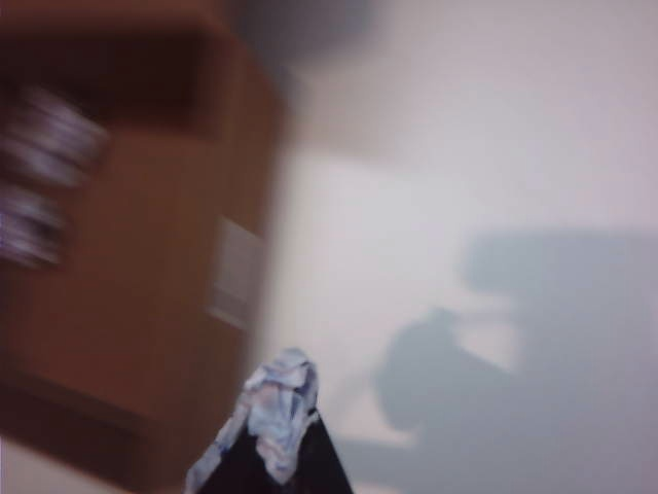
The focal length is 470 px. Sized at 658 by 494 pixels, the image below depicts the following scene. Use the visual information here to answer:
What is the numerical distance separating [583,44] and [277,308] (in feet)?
0.66

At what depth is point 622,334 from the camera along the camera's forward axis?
7.67 inches

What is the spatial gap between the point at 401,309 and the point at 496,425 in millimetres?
64

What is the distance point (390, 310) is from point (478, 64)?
0.443 feet

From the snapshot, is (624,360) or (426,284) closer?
(624,360)

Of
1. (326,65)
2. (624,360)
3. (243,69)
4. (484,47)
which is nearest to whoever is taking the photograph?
(624,360)

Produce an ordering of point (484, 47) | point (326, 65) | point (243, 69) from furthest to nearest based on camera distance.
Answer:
point (326, 65) > point (484, 47) > point (243, 69)

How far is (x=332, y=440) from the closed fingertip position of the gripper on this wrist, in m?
0.14

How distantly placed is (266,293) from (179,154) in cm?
10.9

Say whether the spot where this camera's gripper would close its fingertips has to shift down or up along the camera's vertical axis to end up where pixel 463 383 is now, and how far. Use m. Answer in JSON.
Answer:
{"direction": "down", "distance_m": 0.024}

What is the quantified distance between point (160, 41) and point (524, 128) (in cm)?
18.0

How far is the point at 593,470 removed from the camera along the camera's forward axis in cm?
18.6

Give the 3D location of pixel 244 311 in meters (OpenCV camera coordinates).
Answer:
(-0.044, 0.032, 0.229)

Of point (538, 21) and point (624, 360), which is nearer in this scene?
point (624, 360)

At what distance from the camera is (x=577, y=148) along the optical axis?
21.8 cm

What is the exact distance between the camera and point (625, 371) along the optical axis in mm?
191

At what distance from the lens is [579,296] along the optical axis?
204 mm

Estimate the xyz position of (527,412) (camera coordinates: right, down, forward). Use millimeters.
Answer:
(82, 70, 199)

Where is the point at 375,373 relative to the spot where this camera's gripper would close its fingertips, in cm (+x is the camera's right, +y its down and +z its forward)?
(2.8, 2.4, 12.8)

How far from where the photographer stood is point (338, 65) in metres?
0.27

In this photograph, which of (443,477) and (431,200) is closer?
(443,477)

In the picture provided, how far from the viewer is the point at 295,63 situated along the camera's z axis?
11.09 inches

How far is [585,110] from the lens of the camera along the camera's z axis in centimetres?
22.1

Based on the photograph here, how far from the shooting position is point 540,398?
19.9 centimetres

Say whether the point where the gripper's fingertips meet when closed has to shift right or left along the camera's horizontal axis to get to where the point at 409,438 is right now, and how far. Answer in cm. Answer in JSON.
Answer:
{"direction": "right", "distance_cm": 4.3}

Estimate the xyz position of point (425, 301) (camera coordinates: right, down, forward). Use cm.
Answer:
(4.3, 2.7, 22.4)

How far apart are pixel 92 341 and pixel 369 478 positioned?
180mm
